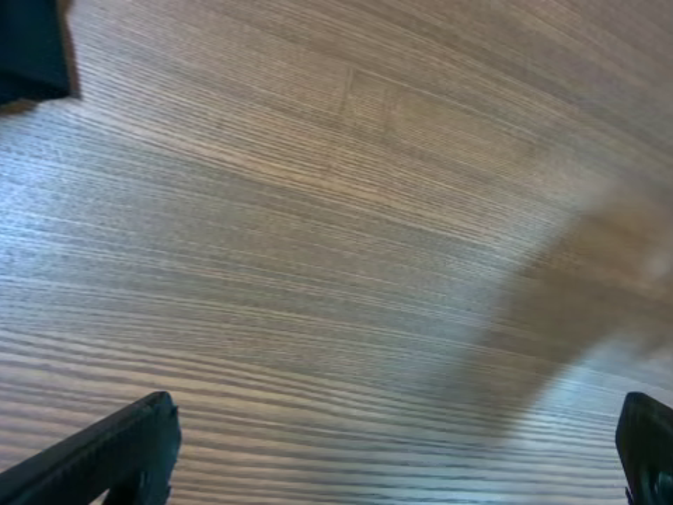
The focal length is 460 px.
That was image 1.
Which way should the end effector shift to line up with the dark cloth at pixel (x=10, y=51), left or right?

I'd say left.

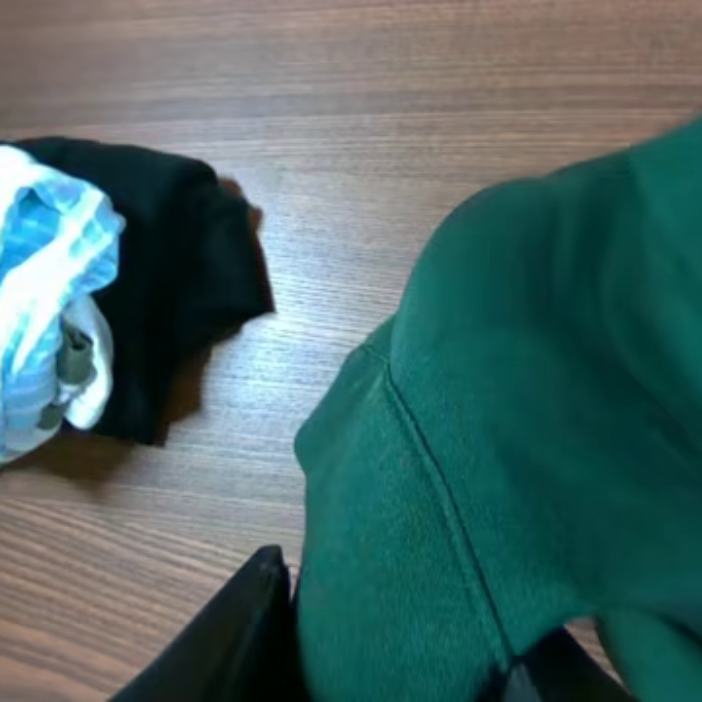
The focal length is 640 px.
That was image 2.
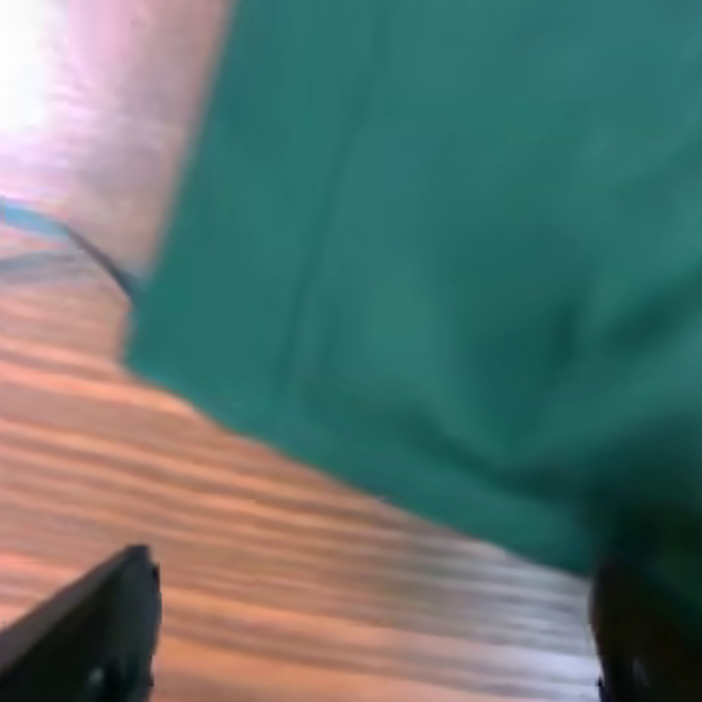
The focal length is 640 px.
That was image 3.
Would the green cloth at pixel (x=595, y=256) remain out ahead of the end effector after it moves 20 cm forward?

No.

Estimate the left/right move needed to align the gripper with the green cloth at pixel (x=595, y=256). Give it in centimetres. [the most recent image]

7.1 cm right to line up with the green cloth at pixel (x=595, y=256).

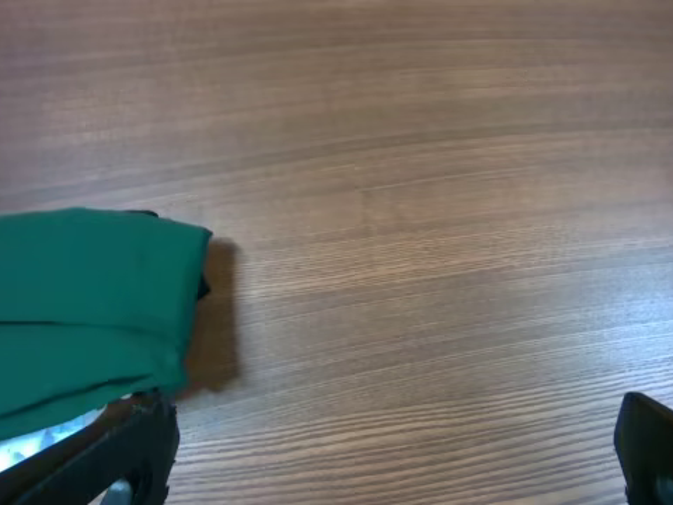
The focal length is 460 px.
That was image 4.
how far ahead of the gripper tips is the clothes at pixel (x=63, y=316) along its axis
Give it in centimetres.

I'd say 19.7 cm.

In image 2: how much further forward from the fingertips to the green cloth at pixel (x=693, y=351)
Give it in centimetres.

20.7 cm forward.

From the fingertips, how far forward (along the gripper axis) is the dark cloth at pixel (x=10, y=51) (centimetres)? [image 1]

That'd be 18.2 cm.

